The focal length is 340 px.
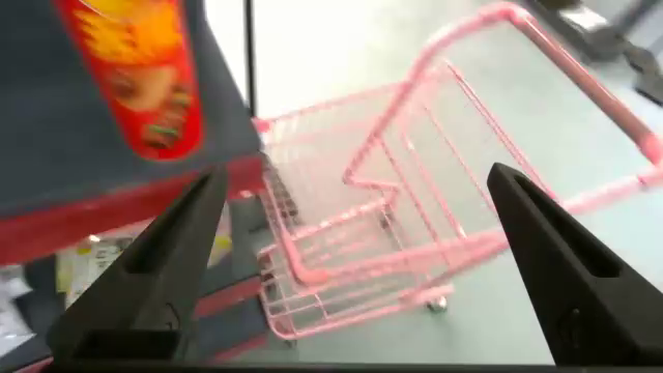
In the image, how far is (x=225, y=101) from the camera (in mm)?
348

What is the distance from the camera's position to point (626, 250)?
137.5 centimetres

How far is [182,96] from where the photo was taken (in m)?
0.251

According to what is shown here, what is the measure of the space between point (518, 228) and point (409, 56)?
219.4 cm

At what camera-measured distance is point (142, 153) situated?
28.7cm

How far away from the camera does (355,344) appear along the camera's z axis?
1.104 m

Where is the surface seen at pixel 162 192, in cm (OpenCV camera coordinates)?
(-14.9, 0.2, 29.5)

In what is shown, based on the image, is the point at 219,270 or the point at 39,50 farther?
the point at 219,270

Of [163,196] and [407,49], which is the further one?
[407,49]

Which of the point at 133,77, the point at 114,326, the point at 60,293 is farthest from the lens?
the point at 60,293

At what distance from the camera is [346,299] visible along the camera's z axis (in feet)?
3.763

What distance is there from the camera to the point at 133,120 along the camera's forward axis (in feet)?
0.813

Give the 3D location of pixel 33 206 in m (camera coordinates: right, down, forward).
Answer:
(-0.230, 0.013, 0.256)

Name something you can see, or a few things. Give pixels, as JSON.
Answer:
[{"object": "pink cart", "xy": [597, 89]}]

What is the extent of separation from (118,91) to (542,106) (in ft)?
6.908

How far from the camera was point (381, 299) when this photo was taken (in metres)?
1.152

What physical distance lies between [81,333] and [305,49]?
2.031 meters

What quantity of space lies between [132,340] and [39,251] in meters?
0.288
